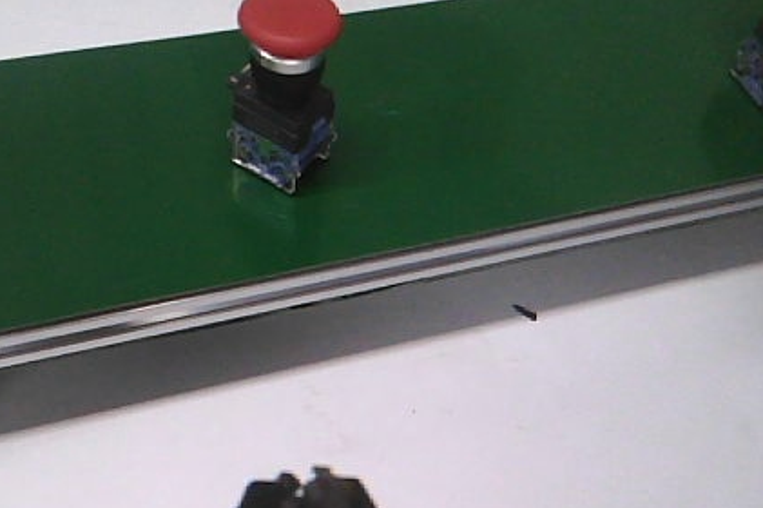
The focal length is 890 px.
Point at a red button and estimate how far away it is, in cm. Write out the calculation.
Pixel: (290, 20)
Endpoints: (241, 4), (335, 35)
Size in the image = sqrt((335 - 241)^2 + (35 - 4)^2) = 99 px
Real size ≈ 3.5 cm
Depth = focal length * real size / size in the image = 890 * 3.5 / 99 = 31.5 cm
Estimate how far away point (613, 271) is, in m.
0.454
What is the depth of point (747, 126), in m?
0.414
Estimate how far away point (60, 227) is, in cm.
35.4
